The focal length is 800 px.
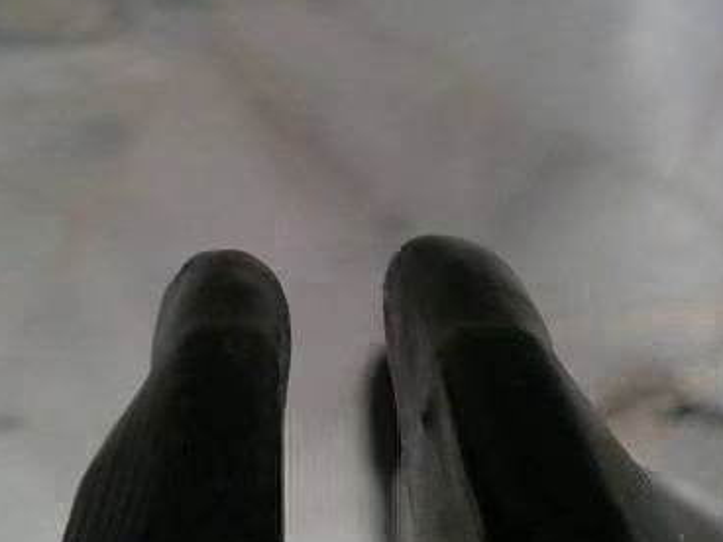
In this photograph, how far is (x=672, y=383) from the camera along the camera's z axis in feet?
2.185

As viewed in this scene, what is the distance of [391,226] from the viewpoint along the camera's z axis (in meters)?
0.663

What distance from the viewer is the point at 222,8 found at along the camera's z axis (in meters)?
0.678

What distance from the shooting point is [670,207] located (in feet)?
2.204

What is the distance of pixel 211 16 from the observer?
2.222ft
